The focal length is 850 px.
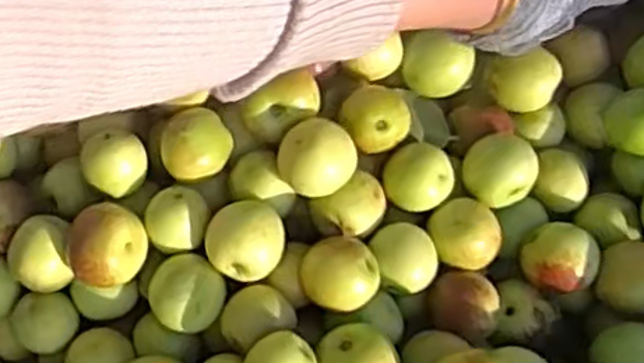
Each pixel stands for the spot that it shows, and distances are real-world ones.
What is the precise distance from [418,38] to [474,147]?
2.33 inches

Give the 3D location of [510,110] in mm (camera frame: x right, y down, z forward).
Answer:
(92, -35, 441)

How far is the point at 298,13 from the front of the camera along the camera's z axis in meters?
0.284

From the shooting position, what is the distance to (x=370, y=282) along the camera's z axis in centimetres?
37.7

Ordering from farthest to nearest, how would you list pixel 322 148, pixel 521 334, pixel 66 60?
pixel 521 334
pixel 322 148
pixel 66 60

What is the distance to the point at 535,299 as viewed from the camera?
418 mm

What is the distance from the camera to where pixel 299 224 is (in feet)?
1.349

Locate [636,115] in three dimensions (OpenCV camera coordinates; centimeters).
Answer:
(14.4, -3.1, 42.0)

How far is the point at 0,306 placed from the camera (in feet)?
1.306

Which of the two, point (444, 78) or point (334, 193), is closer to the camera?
point (334, 193)

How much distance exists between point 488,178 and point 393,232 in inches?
2.11

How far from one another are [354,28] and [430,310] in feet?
0.498

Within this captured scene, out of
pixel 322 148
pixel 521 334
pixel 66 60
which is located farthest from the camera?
pixel 521 334

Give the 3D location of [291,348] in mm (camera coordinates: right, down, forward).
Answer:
(-13, 69, 357)

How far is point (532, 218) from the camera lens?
43.1 cm

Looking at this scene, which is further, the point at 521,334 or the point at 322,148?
the point at 521,334

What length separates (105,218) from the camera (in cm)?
37.2

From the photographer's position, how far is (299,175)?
1.243ft

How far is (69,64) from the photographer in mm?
247

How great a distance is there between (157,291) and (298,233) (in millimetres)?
75

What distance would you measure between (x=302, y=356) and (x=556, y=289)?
0.129 metres

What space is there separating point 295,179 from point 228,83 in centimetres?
8.2

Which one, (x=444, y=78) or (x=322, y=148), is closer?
(x=322, y=148)
